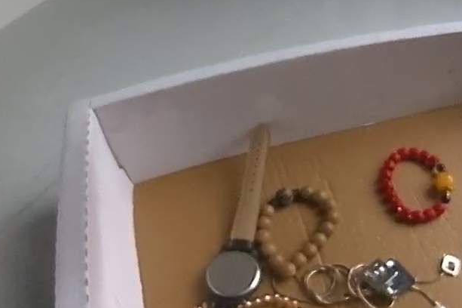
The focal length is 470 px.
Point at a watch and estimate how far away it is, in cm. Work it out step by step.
Location: (233, 275)
Edge pixels: (216, 255), (261, 270)
Apparent size = √((261 - 216)² + (270 - 255)²) = 47 px
True size ≈ 3.5 cm
Distance from the camera = focal length · true size / apparent size = 470 · 3.5 / 47 = 35.0 cm
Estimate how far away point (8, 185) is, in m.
0.412
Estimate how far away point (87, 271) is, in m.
0.232
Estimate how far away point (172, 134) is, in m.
0.363
